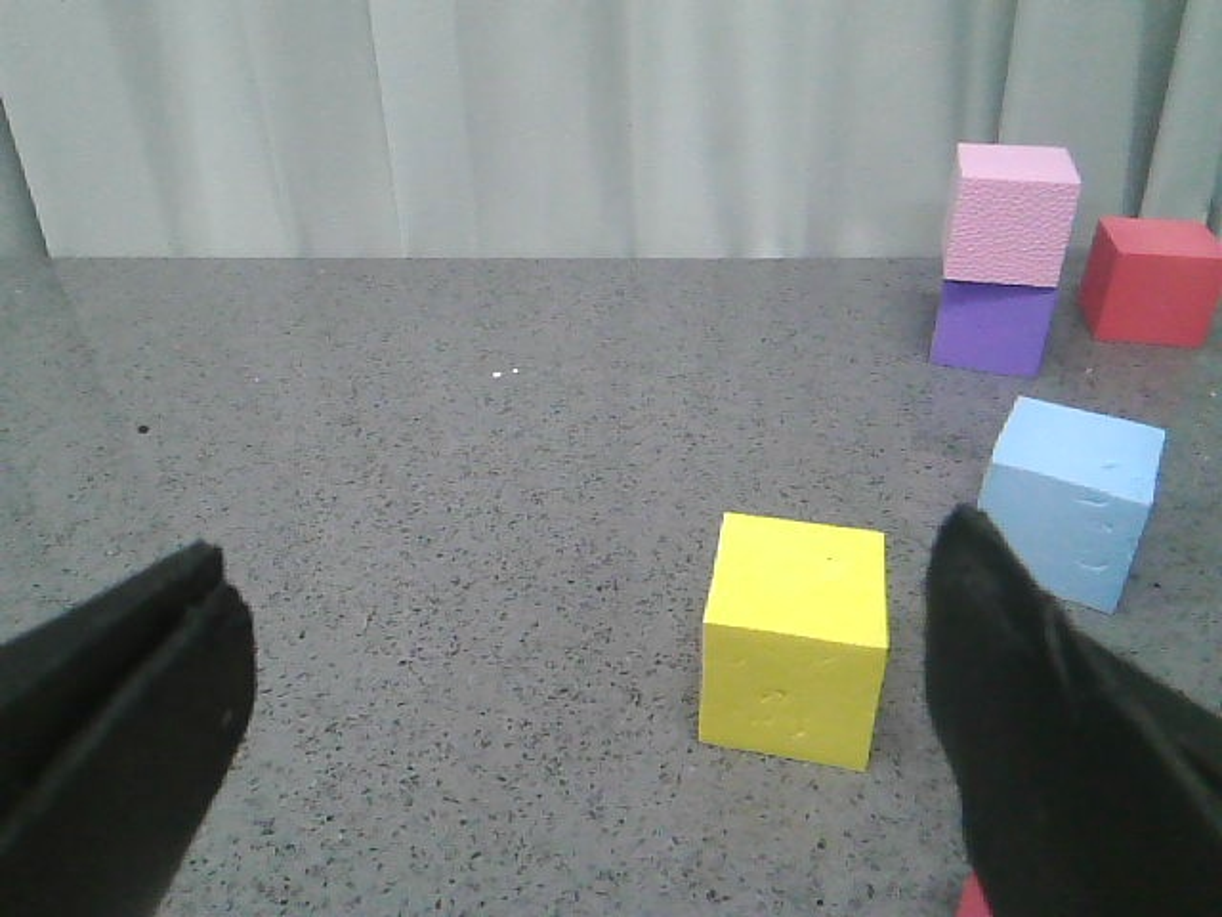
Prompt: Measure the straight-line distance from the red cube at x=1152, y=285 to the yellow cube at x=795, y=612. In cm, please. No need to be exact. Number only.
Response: 39

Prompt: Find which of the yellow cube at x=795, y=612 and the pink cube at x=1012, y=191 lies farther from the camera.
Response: pink cube

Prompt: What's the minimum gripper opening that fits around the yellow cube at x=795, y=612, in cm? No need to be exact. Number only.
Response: 6

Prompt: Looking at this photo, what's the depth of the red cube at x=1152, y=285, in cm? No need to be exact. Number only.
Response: 56

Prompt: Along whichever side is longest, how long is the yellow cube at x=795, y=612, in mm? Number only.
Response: 83

